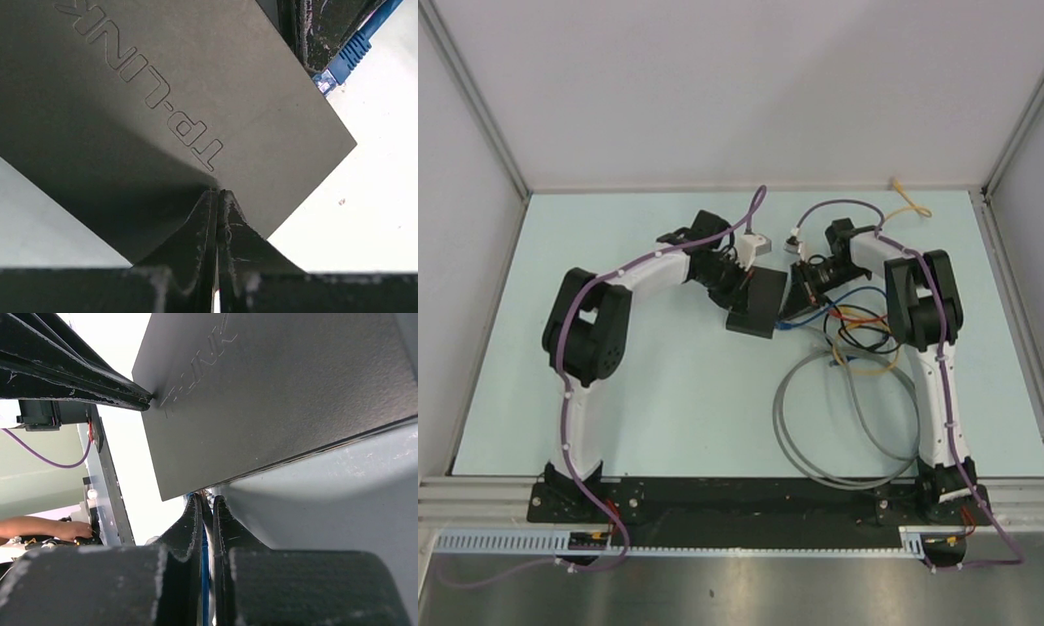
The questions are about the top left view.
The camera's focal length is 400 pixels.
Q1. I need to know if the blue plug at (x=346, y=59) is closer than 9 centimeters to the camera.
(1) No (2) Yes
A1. (1) No

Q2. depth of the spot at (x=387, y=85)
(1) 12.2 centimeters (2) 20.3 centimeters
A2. (2) 20.3 centimeters

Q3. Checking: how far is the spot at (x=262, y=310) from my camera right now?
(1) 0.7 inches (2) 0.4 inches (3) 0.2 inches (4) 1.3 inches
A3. (4) 1.3 inches

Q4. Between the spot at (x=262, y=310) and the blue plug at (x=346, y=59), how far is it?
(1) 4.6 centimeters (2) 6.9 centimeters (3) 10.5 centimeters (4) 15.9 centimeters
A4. (4) 15.9 centimeters

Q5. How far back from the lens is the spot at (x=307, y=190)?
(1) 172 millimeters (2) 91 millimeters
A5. (1) 172 millimeters

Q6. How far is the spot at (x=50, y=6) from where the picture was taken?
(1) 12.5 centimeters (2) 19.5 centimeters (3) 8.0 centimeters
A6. (1) 12.5 centimeters

